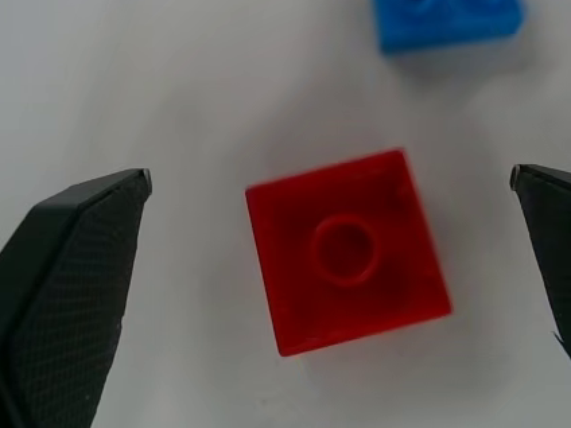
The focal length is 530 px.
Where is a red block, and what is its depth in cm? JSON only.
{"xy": [336, 229], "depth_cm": 11.6}
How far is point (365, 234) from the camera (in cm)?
11.4
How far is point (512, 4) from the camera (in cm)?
14.0
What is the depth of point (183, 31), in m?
0.157
